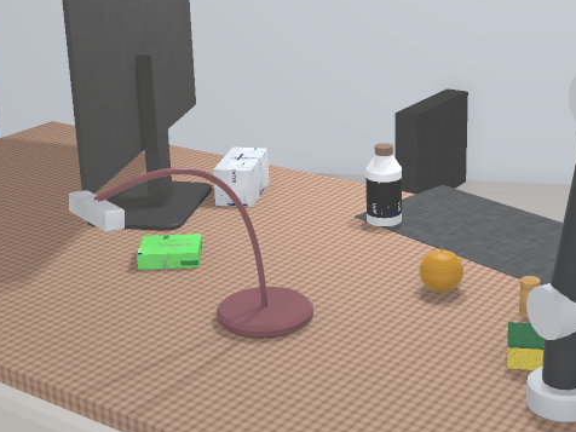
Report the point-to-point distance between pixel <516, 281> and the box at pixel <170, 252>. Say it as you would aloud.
fifty-two centimetres
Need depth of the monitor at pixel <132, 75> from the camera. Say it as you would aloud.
one hundred seventy-eight centimetres
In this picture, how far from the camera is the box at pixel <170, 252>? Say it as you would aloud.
one hundred sixty-five centimetres
